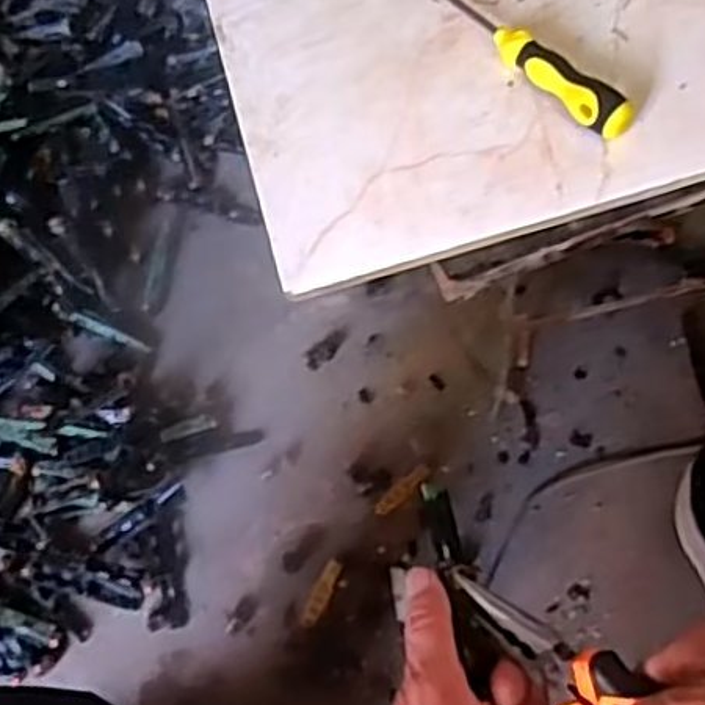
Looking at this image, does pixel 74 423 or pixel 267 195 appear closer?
pixel 267 195

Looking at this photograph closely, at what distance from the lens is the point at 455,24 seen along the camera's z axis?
504mm

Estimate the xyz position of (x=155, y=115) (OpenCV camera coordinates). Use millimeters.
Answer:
(-204, -248, 1013)

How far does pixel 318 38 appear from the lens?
20.13 inches

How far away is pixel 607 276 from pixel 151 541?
490 millimetres

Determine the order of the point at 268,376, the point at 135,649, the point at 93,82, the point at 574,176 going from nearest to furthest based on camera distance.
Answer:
1. the point at 574,176
2. the point at 135,649
3. the point at 268,376
4. the point at 93,82

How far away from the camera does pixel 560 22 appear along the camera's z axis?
500 mm

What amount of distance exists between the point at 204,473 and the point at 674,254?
490 mm

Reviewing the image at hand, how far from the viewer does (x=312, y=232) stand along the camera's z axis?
46.8 cm

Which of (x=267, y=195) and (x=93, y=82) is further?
(x=93, y=82)

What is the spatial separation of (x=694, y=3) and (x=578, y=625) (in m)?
0.520

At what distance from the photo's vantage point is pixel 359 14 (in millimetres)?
515

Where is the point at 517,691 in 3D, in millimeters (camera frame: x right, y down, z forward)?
(69, 141, 400)

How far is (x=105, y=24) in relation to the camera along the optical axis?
1053 millimetres

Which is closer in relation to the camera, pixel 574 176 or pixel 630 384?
pixel 574 176

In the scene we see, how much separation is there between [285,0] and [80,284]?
0.499m

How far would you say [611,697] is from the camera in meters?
0.372

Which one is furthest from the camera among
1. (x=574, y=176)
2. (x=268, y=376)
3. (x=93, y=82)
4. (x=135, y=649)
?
(x=93, y=82)

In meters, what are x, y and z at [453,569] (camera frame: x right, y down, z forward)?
(0.045, 0.097, 0.432)

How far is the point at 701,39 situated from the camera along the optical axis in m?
0.486

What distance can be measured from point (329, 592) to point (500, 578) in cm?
14.8

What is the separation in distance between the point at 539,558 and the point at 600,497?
0.078m

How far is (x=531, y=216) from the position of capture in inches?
18.29
